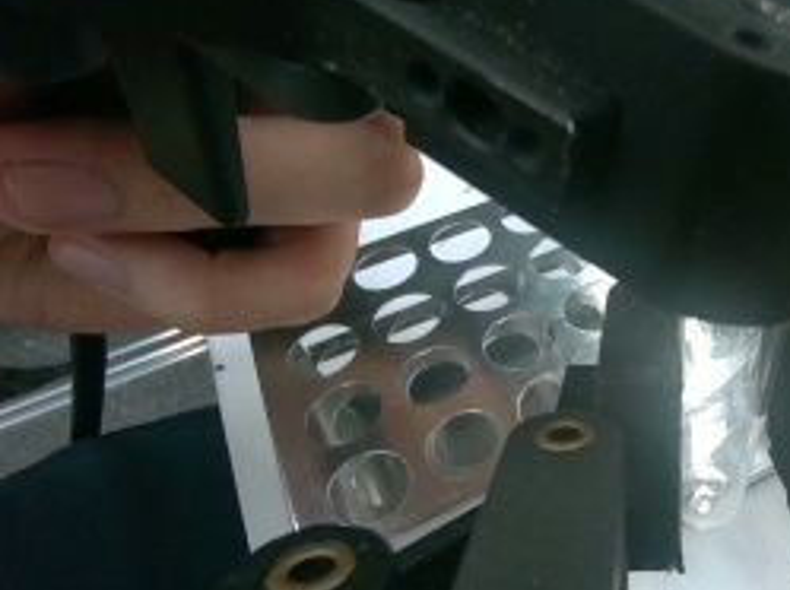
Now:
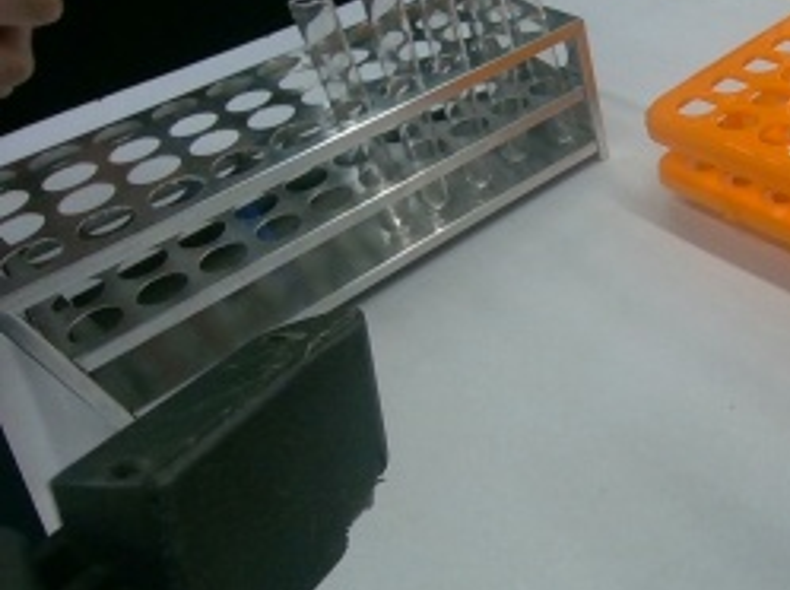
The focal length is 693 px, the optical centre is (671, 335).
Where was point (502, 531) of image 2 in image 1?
out of view
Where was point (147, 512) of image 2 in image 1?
on the gripper
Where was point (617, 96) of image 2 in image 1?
out of view
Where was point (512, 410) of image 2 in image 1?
out of view
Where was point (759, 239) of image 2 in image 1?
out of view
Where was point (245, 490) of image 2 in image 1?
on the gripper
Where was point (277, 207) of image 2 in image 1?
hidden
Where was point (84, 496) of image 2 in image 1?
on the gripper
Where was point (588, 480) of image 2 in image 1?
out of view
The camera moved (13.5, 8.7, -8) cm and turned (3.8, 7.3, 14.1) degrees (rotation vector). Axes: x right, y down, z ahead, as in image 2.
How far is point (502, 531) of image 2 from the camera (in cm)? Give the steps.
In image 1: out of view, so can't triangulate
Estimated depth ≈ 21.8 cm
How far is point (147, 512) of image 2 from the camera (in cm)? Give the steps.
In image 1: it moves with the camera, so can't triangulate
Estimated depth ≈ 5.4 cm
